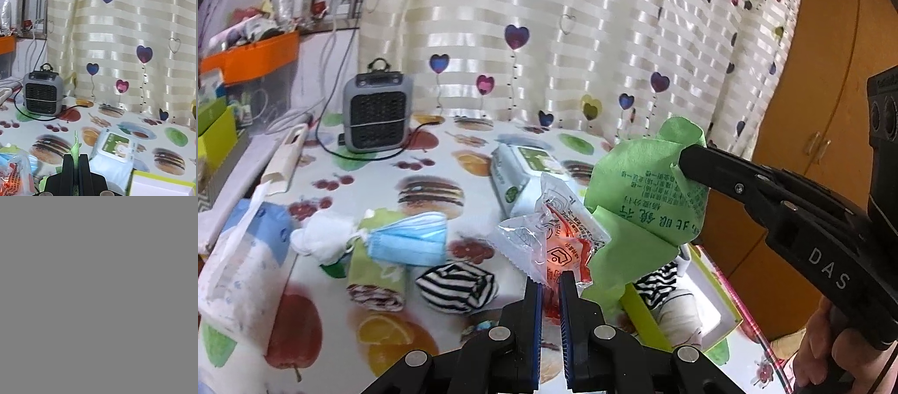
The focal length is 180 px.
Please verify whether the lens is less than 1.3 meters from the table located at 177,136. Return a boolean. True
Find which of point 160,156 and point 108,71 lies farther from the camera. Use a full sentence. Between point 108,71 and point 160,156, the one that lies farther from the camera is point 108,71.
Report the depth value at point 194,165. Use a full sentence. From the lens, point 194,165 is about 0.428 meters away.
For this image, is point 187,116 less than 0.4 meters away from the camera? Return a boolean. False
So is point 19,95 further from the camera than 0.4 meters, would you say? Return a boolean. True
Are the camera and point 152,36 separated by more than 0.3 meters? Return a boolean. True
